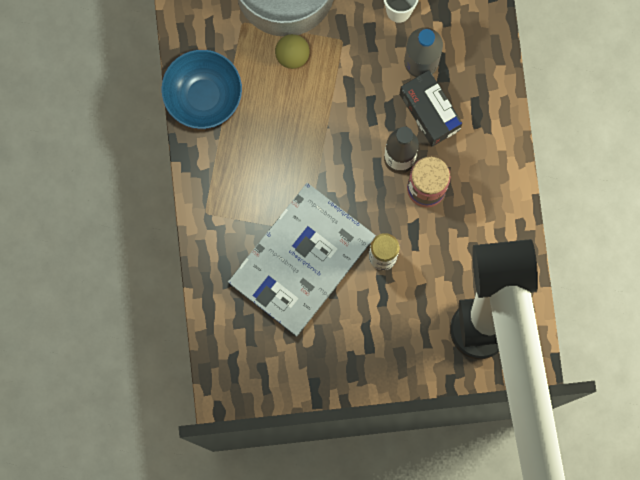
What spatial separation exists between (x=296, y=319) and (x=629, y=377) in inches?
38.69

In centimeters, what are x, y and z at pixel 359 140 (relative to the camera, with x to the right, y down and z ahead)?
(7.6, -19.2, 351.1)

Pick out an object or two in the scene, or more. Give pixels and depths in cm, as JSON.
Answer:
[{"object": "box", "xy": [430, 108], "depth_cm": 345.0}]

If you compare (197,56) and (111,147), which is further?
(111,147)

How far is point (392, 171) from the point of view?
11.472 ft

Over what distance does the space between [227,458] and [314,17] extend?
110.0cm

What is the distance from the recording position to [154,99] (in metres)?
4.161

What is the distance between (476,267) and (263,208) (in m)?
0.695

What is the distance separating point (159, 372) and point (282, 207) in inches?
29.16

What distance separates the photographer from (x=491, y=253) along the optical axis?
288.8cm

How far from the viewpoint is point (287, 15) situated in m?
3.542

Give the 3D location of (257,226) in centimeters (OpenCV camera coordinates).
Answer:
(-12.0, -2.6, 348.8)

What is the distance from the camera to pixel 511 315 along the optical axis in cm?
289.1

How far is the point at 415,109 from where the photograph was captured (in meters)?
3.450

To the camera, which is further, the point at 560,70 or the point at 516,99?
the point at 560,70

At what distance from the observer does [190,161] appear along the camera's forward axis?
3506 mm

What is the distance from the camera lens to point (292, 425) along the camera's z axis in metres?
3.124
